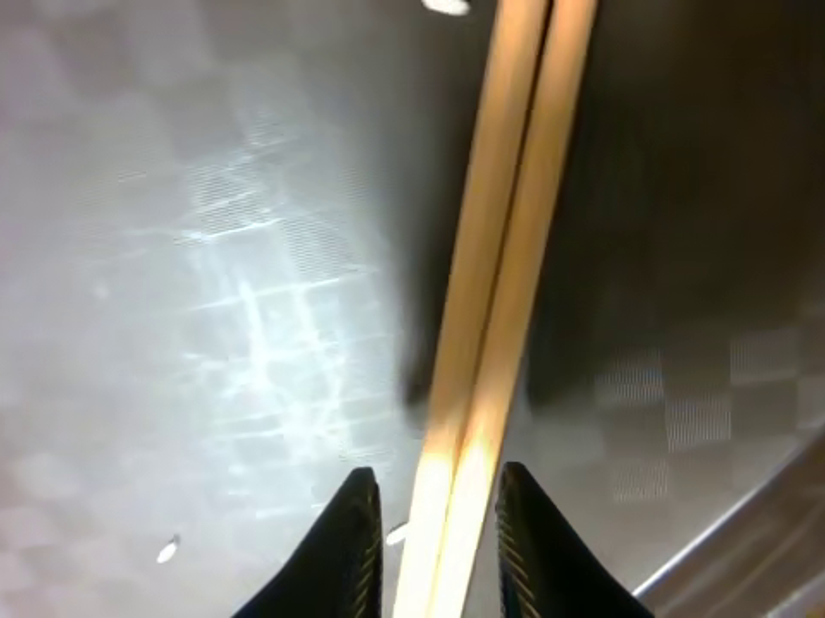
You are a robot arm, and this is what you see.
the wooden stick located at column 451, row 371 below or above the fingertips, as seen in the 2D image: above
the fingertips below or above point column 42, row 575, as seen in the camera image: above
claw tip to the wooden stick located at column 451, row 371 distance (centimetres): 2.4
